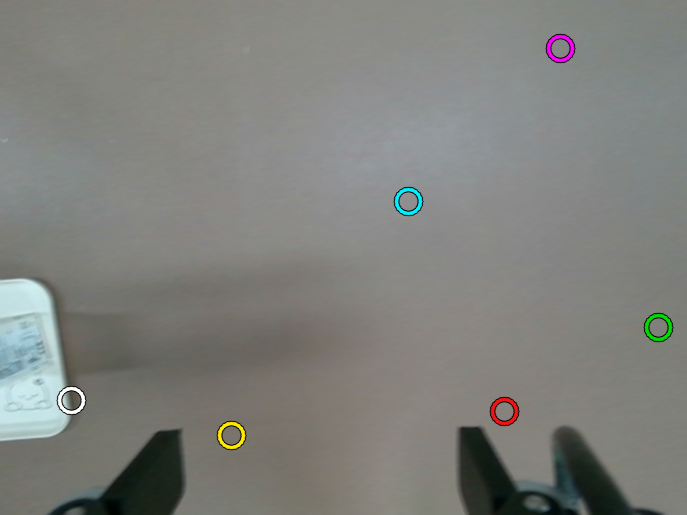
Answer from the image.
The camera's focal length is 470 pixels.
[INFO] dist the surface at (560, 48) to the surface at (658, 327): 0.395 m
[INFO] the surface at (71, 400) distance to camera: 0.639 m
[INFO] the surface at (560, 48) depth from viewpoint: 0.581 m
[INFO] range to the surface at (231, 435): 0.647 m
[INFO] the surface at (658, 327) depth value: 0.629 m
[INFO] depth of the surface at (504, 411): 0.644 m
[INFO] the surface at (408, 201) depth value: 0.606 m
